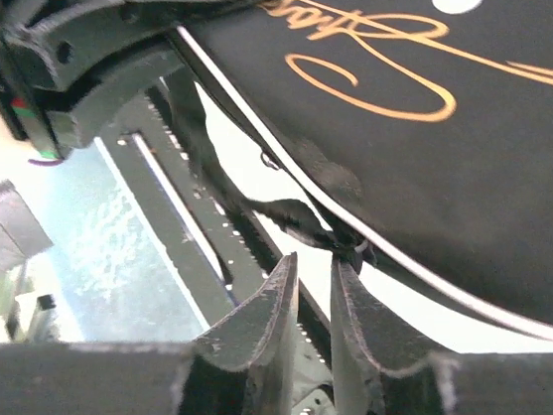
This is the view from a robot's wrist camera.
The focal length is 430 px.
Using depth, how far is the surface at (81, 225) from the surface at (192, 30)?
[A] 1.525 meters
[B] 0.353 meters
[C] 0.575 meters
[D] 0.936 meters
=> C
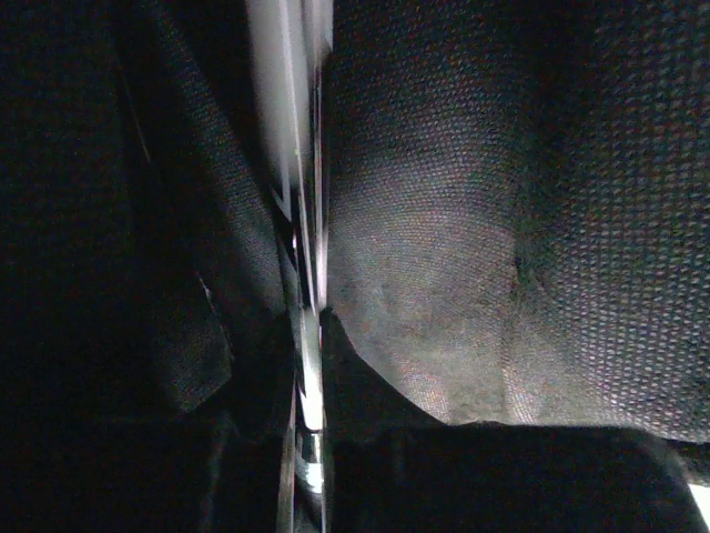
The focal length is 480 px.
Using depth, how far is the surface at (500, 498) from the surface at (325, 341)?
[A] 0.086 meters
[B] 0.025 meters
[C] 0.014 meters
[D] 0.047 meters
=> A
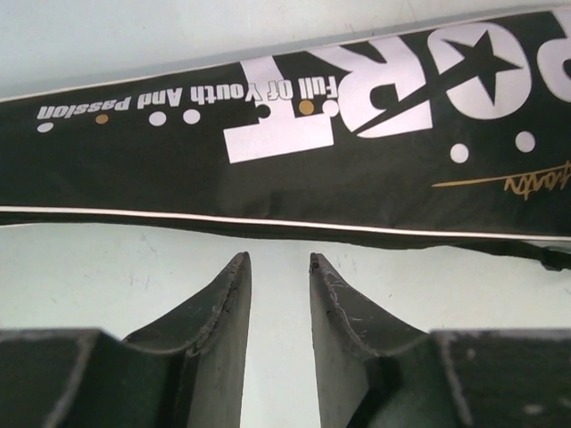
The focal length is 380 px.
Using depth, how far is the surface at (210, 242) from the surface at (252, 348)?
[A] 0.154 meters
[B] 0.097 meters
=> B
